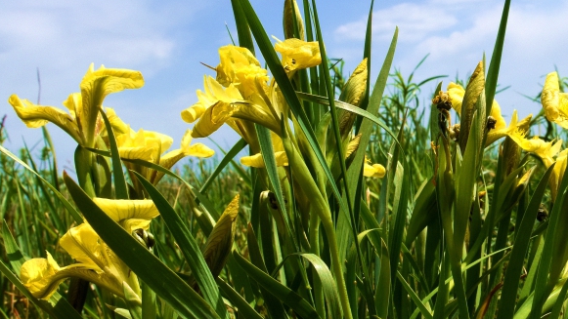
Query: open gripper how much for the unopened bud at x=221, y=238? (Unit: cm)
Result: ~0.8 centimetres
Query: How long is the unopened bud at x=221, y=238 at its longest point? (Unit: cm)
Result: ~2.9 centimetres
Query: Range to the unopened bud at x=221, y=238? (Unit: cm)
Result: ~34.7 centimetres
